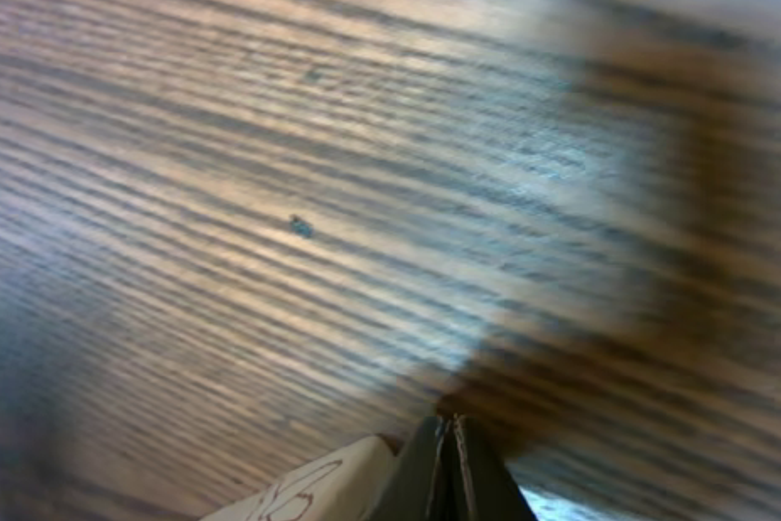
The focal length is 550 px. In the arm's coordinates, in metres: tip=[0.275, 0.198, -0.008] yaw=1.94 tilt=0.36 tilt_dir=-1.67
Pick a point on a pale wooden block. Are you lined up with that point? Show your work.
Pale wooden block: pixel (306, 511)
Going straight down, the gripper lands at: (450, 434)
Error right in the image ≈ -0.020 m
Error up in the image ≈ -0.008 m
Image right, in the arm's axes = (cos(yaw), sin(yaw)) = (cos(1.94), sin(1.94)) = (-0.361, 0.933)
Image up, in the arm's axes = (-sin(yaw), cos(yaw)) = (-0.933, -0.361)
Move = error right × image right + error up × image up = -0.020 × (-0.361, 0.933) + (-0.008) × (-0.933, -0.361) = (0.015, -0.016) m
New position = tip + move = (0.275, 0.198) + (0.015, -0.016) = (0.290, 0.182) m
Length of the move = √(0.015² + (-0.016)²) = 0.022 m
Lined up (within 0.02 m)? 0.022 ≥ 0.02, so no
